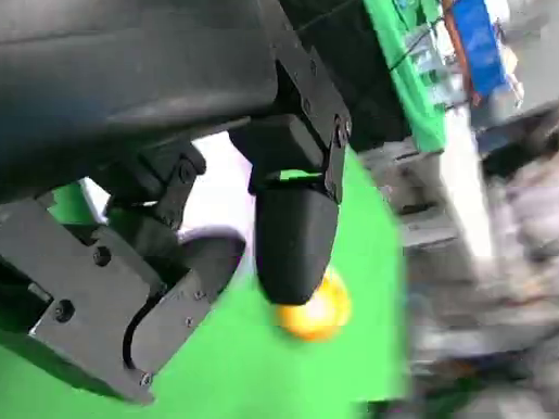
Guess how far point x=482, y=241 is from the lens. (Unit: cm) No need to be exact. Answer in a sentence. Point x=482, y=241 has a depth from the camera of 134 centimetres.
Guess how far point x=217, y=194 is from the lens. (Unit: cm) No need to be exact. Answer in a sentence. Point x=217, y=194 has a depth from the camera of 40 centimetres.
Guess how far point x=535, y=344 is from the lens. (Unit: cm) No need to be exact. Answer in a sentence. Point x=535, y=344 has a depth from the camera of 229 centimetres.
